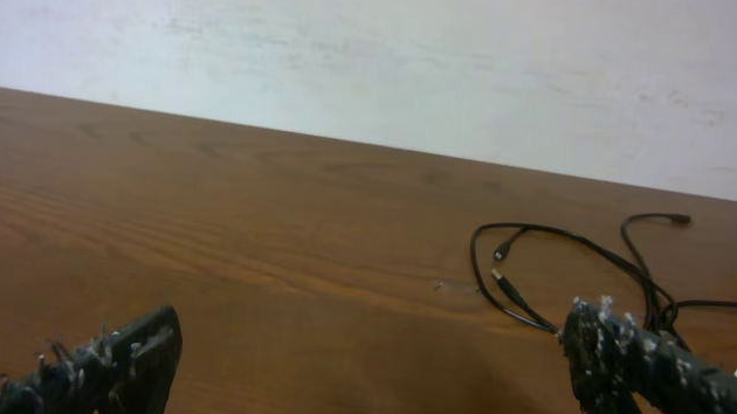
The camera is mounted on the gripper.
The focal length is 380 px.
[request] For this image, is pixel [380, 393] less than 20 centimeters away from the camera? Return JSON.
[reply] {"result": false}
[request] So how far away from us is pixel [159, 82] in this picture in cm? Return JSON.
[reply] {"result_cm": 61.9}
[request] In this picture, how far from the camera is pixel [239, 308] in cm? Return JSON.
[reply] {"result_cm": 30.8}
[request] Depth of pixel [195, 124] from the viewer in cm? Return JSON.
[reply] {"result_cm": 61.0}
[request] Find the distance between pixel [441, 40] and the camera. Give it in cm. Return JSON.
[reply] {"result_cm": 52.1}
